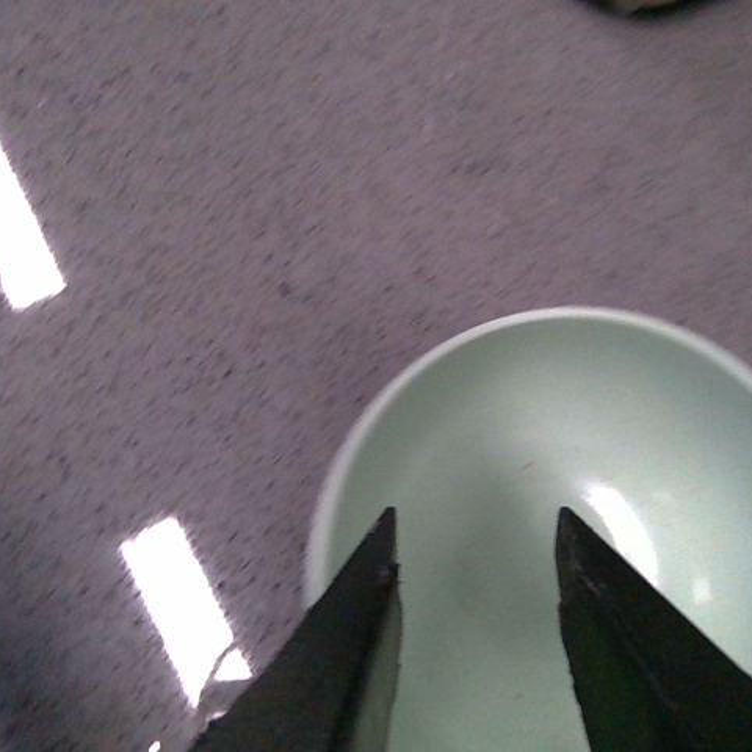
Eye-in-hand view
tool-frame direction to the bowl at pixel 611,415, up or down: Down
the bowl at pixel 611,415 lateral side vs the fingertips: Right
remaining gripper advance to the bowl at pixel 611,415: 8.9 cm
